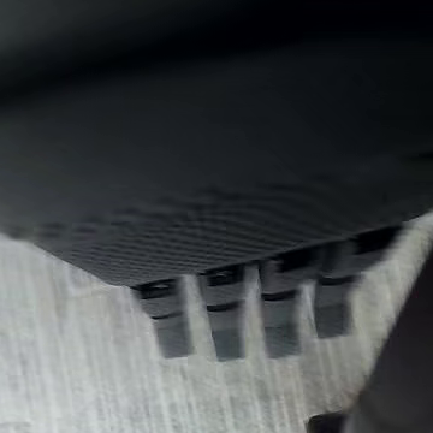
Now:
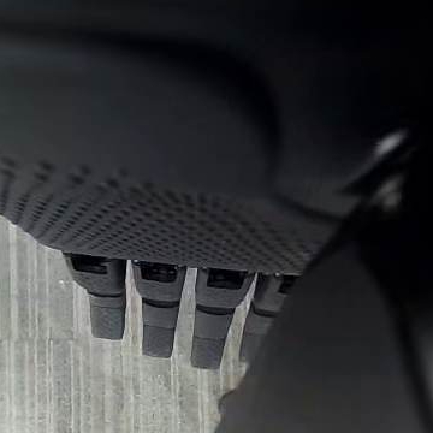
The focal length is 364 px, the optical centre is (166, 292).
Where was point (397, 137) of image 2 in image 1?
moved
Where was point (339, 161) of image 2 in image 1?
moved
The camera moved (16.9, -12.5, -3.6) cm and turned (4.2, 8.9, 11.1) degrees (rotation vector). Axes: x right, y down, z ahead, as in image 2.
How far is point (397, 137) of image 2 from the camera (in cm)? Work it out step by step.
In image 1: it moved, so can't triangulate
Depth by eye ≈ 5.5 cm
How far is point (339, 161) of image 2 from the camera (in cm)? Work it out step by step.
In image 1: it moved, so can't triangulate
Depth by eye ≈ 6.0 cm
